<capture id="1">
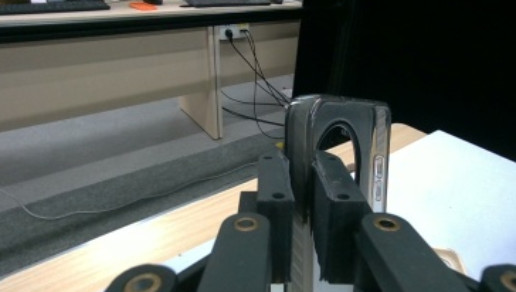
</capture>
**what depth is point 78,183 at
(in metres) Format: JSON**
{"estimate_m": 1.53}

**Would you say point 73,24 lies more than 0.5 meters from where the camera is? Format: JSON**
{"estimate": true}

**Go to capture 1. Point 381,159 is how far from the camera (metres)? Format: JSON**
{"estimate_m": 0.13}

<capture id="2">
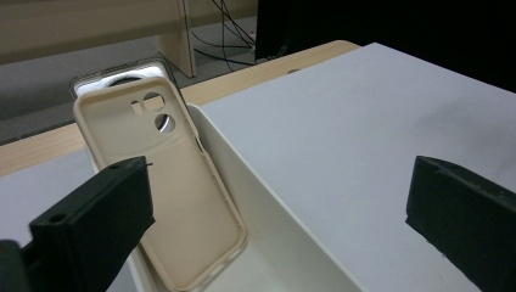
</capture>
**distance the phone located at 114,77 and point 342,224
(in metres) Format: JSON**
{"estimate_m": 0.25}

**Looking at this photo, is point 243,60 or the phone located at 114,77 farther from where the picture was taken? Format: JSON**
{"estimate": "point 243,60"}

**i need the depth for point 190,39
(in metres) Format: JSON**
{"estimate_m": 1.66}

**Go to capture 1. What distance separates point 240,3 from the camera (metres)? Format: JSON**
{"estimate_m": 1.53}

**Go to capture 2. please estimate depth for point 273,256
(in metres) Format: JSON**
{"estimate_m": 0.22}

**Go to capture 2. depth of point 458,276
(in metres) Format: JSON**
{"estimate_m": 0.24}

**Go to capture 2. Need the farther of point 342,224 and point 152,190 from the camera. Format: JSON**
{"estimate": "point 342,224"}

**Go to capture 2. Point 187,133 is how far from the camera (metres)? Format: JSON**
{"estimate_m": 0.24}

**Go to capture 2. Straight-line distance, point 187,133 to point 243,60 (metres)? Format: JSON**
{"estimate_m": 1.86}

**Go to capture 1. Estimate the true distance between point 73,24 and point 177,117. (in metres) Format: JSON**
{"estimate_m": 1.30}

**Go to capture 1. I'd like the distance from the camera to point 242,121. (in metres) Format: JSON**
{"estimate_m": 2.10}

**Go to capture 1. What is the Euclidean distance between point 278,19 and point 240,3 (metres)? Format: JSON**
{"estimate_m": 0.36}

